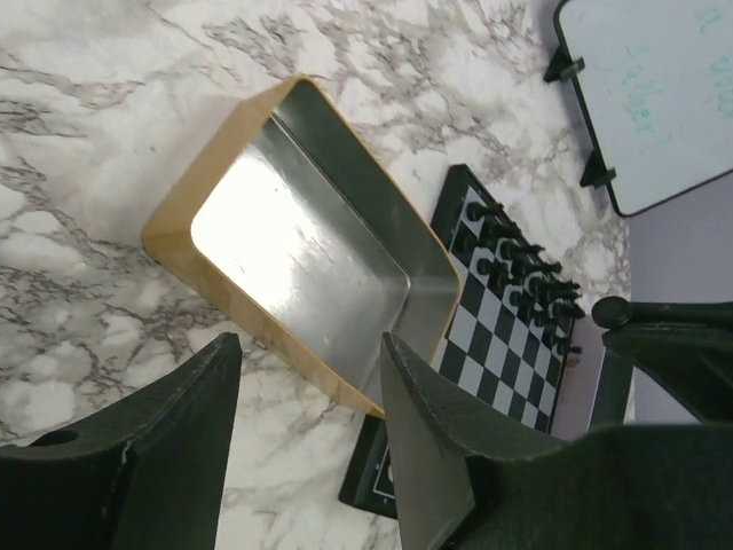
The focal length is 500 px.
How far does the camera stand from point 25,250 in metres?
0.205

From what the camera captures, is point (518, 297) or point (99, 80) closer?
point (99, 80)

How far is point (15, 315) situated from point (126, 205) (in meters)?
0.070

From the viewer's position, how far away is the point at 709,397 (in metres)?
0.243

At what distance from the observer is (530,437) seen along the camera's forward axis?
0.073 m

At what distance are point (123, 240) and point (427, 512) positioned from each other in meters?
0.210

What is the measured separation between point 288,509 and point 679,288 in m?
0.731

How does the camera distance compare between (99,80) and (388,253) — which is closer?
(99,80)

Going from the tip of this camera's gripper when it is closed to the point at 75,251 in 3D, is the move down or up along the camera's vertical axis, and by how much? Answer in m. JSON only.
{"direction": "up", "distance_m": 0.031}

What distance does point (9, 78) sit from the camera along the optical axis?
7.89 inches

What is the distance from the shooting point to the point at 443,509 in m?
0.069

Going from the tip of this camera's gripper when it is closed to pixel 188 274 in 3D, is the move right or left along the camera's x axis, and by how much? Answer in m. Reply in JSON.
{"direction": "left", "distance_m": 0.073}

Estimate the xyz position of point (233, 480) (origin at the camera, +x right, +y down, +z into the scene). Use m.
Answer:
(-0.078, 0.119, 0.281)

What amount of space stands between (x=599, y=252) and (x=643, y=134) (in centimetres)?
16.2

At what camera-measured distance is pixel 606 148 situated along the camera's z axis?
0.625 m

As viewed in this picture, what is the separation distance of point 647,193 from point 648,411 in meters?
0.387

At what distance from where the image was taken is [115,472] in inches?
2.30

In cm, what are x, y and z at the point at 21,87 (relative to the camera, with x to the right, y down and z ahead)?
(-14.9, -8.1, 20.3)

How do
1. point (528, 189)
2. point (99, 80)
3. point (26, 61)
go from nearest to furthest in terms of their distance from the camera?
1. point (26, 61)
2. point (99, 80)
3. point (528, 189)

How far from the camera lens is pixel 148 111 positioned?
0.800 feet

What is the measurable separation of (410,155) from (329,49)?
10.5 cm

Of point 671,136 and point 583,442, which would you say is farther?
point 671,136

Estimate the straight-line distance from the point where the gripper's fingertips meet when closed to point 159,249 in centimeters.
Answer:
12.5

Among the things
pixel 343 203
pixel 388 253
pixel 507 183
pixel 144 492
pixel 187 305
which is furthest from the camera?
pixel 507 183

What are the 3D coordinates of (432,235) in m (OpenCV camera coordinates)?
(0.043, -0.026, 0.337)

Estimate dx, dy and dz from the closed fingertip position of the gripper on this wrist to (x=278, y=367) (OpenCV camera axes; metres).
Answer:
(-0.037, 0.037, 0.157)

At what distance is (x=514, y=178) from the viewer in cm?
52.4
